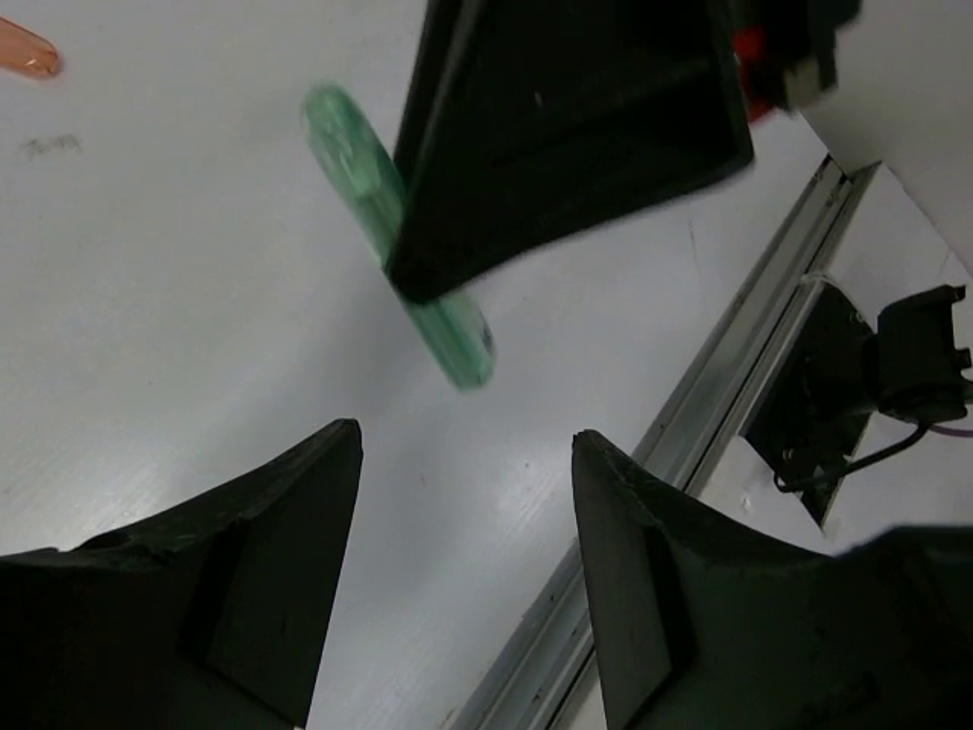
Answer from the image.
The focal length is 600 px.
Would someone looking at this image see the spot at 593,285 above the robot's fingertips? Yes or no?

yes

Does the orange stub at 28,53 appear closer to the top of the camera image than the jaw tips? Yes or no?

yes

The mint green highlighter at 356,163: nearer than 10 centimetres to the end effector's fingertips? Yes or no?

yes

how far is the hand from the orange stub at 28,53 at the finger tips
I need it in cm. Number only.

34

